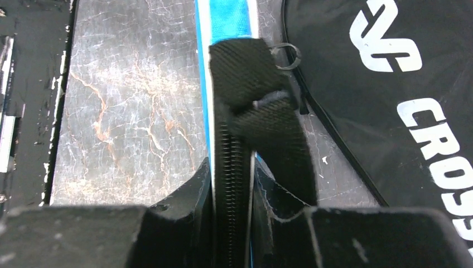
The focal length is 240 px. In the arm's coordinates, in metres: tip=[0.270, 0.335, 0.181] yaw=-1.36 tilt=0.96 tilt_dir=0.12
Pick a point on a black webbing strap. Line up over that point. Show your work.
Black webbing strap: at (247, 76)
Going straight down, the gripper lands at: (232, 161)
Error right in the picture: about -0.004 m
Error up in the picture: about 0.030 m
Picture right, in the arm's axes = (cos(yaw), sin(yaw)) = (cos(-1.36), sin(-1.36)) = (0.209, -0.978)
Picture up, in the arm's axes = (-sin(yaw), cos(yaw)) = (0.978, 0.209)
Move = error right * picture right + error up * picture up = -0.004 * (0.209, -0.978) + 0.030 * (0.978, 0.209) = (0.029, 0.010) m
Target = tip + move = (0.270, 0.335) + (0.029, 0.010) = (0.299, 0.345) m
Length of the move = sqrt(0.029^2 + 0.010^2) = 0.031 m
Lined up before the move (within 0.02 m)? 0.031 >= 0.02, so no
